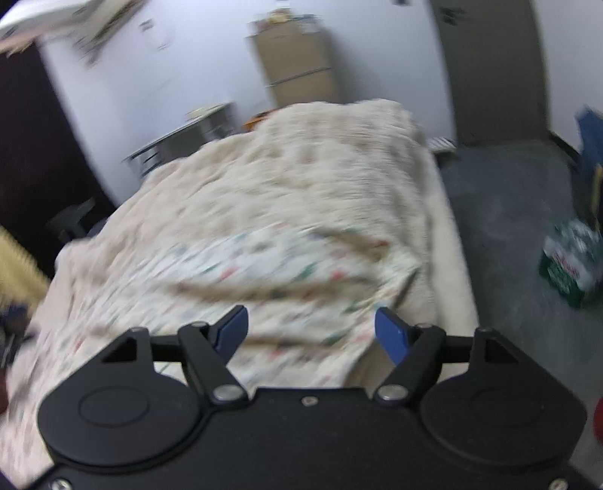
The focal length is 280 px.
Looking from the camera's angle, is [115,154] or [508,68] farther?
[115,154]

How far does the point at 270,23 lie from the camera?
1198mm

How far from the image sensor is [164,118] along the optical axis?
2085mm

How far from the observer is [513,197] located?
112.9 cm

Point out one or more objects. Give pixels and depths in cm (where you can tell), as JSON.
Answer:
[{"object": "green-and-white package", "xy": [571, 264]}, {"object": "blanket", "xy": [324, 166], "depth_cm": 49.0}, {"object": "grey floor", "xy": [520, 211], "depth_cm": 104.3}]

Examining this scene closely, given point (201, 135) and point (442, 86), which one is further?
point (201, 135)

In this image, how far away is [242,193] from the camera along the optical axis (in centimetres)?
46.6

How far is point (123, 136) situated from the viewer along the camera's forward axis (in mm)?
2209

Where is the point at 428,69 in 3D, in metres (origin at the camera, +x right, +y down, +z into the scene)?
(0.759, -1.154, 1.450)

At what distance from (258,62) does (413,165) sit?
49.55 inches

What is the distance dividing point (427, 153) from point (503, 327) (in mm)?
577

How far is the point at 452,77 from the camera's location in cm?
141.3

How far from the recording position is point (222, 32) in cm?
152.5

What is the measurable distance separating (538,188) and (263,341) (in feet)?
5.210

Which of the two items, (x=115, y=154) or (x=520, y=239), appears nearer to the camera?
(x=520, y=239)

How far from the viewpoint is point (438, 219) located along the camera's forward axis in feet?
1.588

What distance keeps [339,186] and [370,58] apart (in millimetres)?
1580

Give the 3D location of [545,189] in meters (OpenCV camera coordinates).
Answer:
(1.243, -0.303, 1.081)
